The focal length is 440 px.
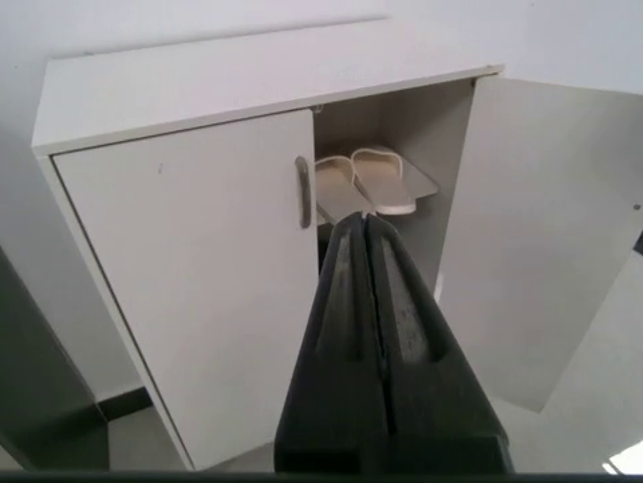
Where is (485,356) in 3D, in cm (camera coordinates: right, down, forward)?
(29.4, 20.7, 79.2)

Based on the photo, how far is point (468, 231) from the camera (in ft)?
2.135

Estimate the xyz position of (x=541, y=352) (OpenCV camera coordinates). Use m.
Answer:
(0.364, 0.183, 0.726)

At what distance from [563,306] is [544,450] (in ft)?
1.546

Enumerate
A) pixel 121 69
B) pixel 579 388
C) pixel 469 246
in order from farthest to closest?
pixel 579 388
pixel 469 246
pixel 121 69

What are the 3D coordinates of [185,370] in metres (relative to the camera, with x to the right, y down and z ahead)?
(-0.182, 0.173, 0.590)

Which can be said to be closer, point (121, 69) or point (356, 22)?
point (121, 69)

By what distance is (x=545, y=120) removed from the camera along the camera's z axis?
0.515 metres

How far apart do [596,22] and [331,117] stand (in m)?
0.602

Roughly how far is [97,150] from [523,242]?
0.539 meters

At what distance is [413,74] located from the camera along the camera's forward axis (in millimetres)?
472

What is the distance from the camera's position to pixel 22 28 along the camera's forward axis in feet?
1.769

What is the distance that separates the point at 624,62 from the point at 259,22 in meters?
0.865

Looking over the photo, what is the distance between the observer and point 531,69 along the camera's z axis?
893 mm

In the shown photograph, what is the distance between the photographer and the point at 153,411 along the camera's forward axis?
996mm

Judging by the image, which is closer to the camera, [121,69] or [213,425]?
[121,69]

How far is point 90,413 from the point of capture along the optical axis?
86.8 cm

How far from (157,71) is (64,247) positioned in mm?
371

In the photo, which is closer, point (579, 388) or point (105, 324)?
point (105, 324)

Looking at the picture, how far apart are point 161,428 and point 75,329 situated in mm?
308

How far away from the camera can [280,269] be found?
54.9 cm

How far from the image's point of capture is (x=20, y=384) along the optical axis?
2.030ft

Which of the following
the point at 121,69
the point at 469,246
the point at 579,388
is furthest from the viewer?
the point at 579,388
